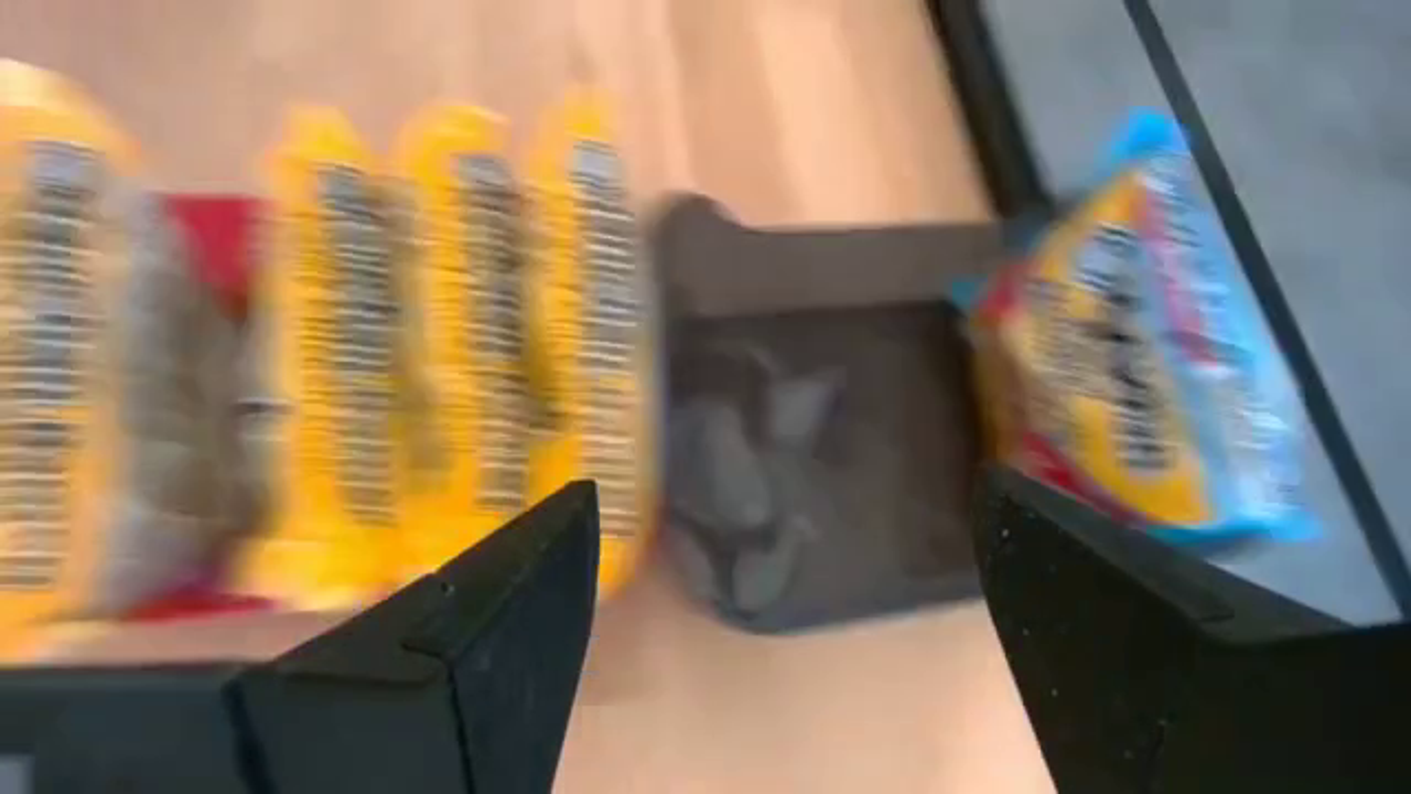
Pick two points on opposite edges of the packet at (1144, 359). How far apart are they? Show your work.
Actual size ≈ 9.9 cm
Edges: (989, 430), (1258, 308)
Size in the image = √((1258 - 989)² + (430 - 308)²) = 295 px
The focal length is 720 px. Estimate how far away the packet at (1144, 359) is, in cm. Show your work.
Depth = focal length · actual size / size in the image = 720 · 9.9 / 295 = 24.2 cm
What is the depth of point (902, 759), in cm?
25.7
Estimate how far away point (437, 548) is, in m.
0.16
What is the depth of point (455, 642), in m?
0.06
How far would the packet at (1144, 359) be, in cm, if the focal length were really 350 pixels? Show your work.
Depth = focal length · actual size / size in the image = 350 · 9.9 / 295 = 11.7 cm
